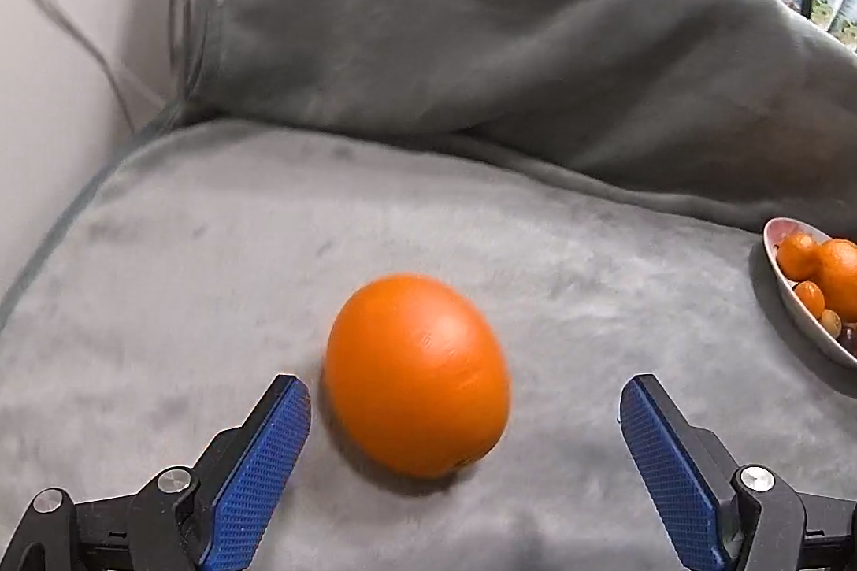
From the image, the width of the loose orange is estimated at 6.3 centimetres.
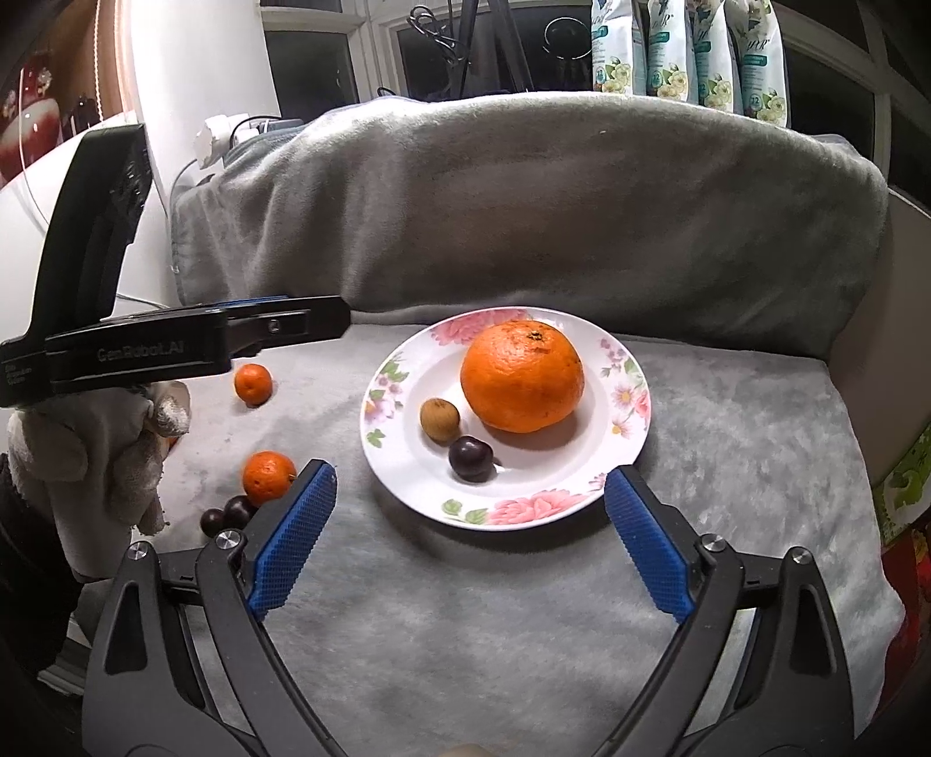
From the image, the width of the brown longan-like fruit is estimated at 2.5 centimetres.
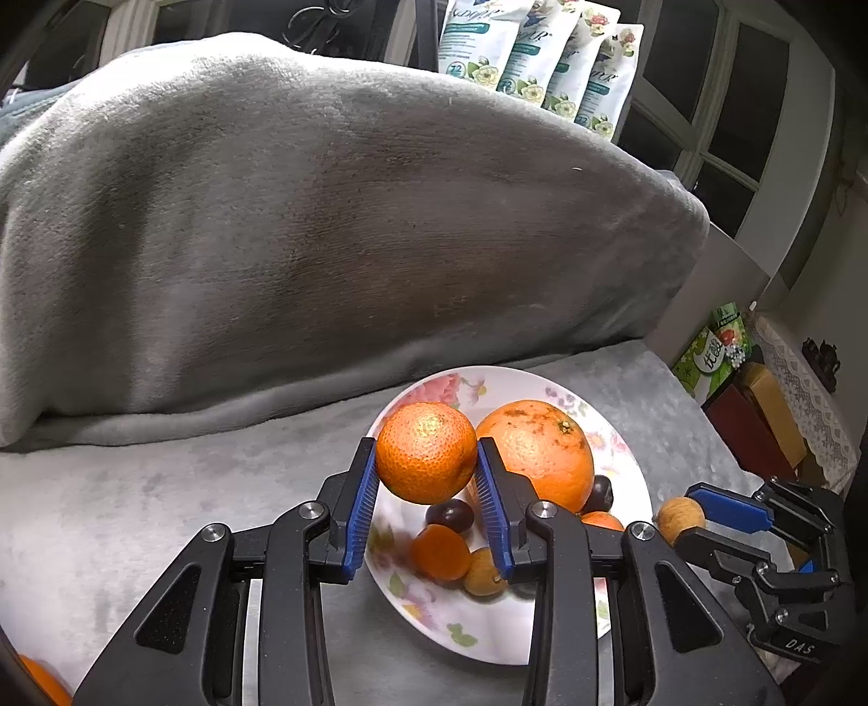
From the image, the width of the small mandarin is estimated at 3.2 centimetres.
